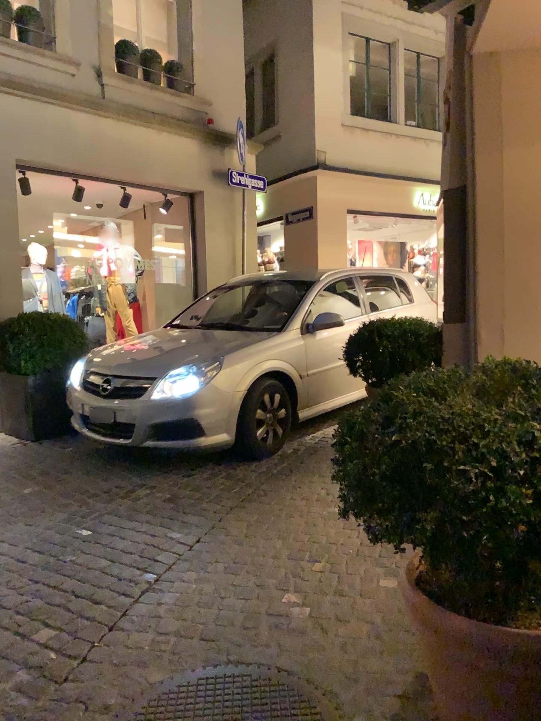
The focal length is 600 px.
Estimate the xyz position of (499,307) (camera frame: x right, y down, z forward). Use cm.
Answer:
(162, -32, 422)

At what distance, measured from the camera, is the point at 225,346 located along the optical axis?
456cm

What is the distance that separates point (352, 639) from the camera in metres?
2.17

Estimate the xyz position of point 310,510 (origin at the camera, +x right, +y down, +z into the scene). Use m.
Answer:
(0.23, 0.91, 3.44)

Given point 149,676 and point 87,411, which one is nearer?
point 149,676

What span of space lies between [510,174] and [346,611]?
10.3ft

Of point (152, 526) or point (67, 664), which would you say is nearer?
point (67, 664)

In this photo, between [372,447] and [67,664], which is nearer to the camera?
[372,447]

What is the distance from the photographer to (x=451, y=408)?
1.39 meters

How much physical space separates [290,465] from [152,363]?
1.26 m

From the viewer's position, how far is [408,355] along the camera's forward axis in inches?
170

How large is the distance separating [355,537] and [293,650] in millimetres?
980

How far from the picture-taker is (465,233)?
4.32 metres

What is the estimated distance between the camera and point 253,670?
6.64ft

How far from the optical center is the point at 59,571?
9.08ft

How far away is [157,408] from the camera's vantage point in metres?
4.18

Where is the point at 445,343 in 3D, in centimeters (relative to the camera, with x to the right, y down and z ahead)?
(132, -7, 449)

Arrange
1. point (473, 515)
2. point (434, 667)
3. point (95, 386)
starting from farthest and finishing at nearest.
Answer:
point (95, 386) > point (434, 667) > point (473, 515)

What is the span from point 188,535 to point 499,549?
2.14 m

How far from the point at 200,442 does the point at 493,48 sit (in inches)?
134

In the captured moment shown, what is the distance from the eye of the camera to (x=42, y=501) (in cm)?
371

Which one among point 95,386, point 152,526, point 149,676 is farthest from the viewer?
point 95,386

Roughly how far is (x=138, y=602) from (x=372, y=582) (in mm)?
990
